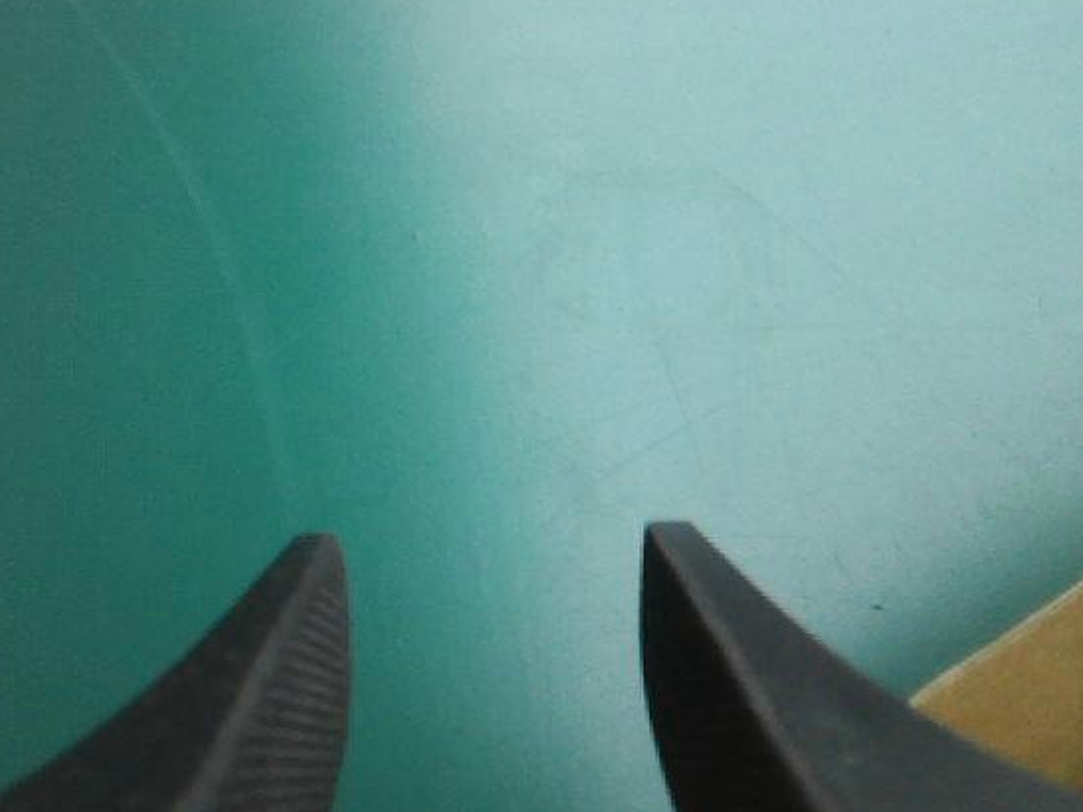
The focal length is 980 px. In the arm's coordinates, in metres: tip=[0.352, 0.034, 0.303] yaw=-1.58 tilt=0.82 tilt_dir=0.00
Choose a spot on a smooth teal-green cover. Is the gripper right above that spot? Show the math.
Smooth teal-green cover: at (474, 246)
Spot straight below the gripper: (500, 742)
Gap right in the picture ≈ -0.006 m
Gap up in the picture ≈ 0.192 m
Picture right, in the arm's axes = (cos(yaw), sin(yaw)) = (cos(-1.58), sin(-1.58)) = (-0.009, -1.000)
Picture up, in the arm's axes = (-sin(yaw), cos(yaw)) = (1.000, -0.009)
Move = gap right × picture right + gap up × picture up = -0.006 × (-0.009, -1.000) + 0.192 × (1.000, -0.009) = (0.192, 0.004) m
Target = tip + move = (0.352, 0.034) + (0.192, 0.004) = (0.544, 0.038) m
Length of the move = √(0.192² + 0.004²) = 0.192 m
Lined up (within 0.02 m)? 0.192 ≥ 0.02, so no
